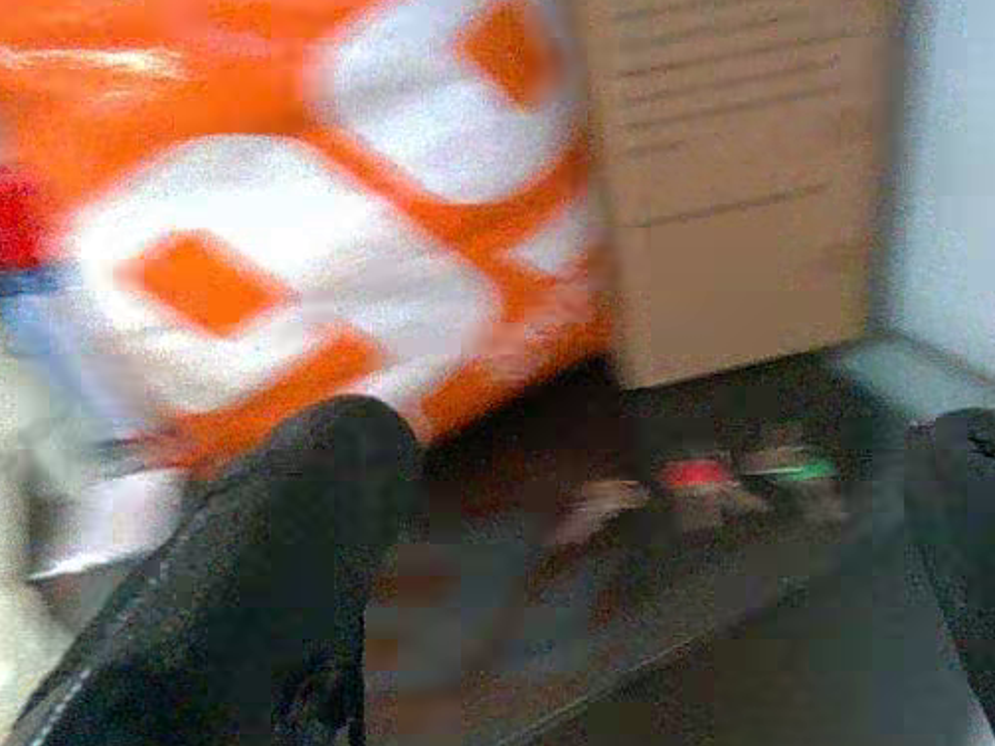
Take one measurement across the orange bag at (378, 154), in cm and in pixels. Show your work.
Actual size ≈ 28.8 cm
Edges: (49, 193), (582, 131)
Size in pixels = √((582 − 49)² + (193 − 131)²) = 537 px
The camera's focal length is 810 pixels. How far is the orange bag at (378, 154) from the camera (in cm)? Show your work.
Distance from the camera = focal length × actual size ÷ size in pixels = 810 × 28.8 ÷ 537 = 43.4 cm
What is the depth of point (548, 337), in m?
0.545
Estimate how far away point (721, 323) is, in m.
0.551
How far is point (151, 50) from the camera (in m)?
0.372
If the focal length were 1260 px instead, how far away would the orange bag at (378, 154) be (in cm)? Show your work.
Distance from the camera = focal length × actual size ÷ size in pixels = 1260 × 28.8 ÷ 537 = 67.6 cm
